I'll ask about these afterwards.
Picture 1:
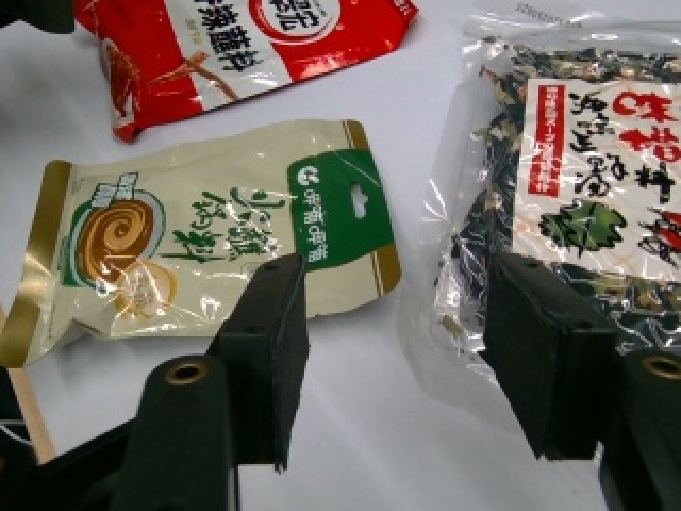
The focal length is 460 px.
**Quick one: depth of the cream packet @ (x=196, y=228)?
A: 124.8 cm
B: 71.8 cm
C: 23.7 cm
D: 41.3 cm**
C

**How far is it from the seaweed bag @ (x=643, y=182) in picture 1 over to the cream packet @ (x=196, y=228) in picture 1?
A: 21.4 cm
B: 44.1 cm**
A

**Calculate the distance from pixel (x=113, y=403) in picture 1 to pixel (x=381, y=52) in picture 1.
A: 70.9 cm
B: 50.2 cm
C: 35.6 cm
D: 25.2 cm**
D

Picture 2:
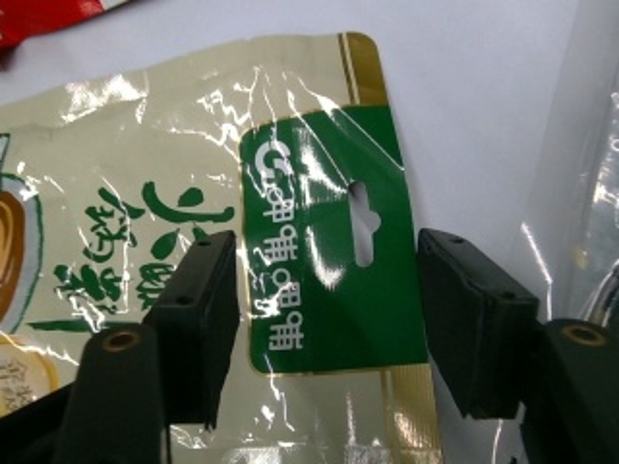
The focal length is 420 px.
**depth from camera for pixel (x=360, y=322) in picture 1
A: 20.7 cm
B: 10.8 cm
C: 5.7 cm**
A

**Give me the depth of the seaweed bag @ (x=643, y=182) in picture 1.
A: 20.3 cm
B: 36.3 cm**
A

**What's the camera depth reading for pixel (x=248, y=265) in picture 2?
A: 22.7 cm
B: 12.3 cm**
B

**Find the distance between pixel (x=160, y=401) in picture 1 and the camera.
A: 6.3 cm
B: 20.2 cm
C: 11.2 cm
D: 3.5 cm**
A

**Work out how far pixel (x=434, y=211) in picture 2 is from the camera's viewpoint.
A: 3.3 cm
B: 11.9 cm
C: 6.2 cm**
B

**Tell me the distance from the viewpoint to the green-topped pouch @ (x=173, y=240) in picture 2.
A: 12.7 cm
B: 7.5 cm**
A

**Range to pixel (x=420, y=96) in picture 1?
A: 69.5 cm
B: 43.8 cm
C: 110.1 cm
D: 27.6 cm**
D

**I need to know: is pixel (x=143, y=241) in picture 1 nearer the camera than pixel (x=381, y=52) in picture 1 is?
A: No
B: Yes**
B

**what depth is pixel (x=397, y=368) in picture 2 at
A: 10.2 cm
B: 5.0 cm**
A

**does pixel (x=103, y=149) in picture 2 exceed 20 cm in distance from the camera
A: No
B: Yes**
A

